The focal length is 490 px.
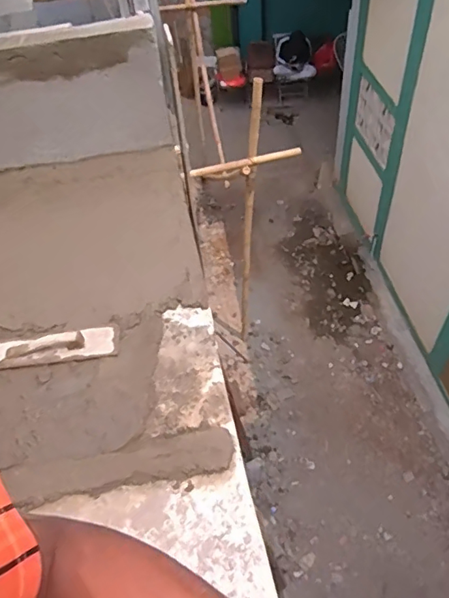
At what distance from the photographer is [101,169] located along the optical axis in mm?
2212

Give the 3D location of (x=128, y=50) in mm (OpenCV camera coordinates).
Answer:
(-384, -994, 1902)

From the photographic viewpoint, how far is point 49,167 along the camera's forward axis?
2229 millimetres

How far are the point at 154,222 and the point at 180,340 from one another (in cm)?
57.3

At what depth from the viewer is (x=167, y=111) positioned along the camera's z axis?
2132mm

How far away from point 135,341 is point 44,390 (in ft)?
1.015

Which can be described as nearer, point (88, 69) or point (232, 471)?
point (232, 471)

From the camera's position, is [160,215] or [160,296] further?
[160,215]

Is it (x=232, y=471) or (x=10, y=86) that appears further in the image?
(x=10, y=86)

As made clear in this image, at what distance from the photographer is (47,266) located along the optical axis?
6.771ft

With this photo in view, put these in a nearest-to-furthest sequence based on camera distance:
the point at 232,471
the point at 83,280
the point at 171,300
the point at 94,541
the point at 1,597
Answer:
the point at 1,597 < the point at 94,541 < the point at 232,471 < the point at 171,300 < the point at 83,280

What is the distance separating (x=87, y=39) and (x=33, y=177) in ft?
2.187

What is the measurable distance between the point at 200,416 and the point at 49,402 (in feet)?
1.520

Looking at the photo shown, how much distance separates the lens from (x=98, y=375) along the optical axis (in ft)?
5.389

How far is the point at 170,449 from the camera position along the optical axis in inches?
59.18

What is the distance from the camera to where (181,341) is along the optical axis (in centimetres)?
172.0

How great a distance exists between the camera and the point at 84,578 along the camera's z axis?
34.8 centimetres

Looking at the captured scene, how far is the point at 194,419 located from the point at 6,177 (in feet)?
4.626

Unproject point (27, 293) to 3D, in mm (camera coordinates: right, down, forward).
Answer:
(-773, -29, 2003)

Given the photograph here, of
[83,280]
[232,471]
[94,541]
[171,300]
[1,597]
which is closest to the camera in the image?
[1,597]

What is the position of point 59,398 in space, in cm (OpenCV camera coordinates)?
(-50.8, 29.8, 160.7)

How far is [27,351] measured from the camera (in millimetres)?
1685

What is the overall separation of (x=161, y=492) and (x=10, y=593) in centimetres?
119.2
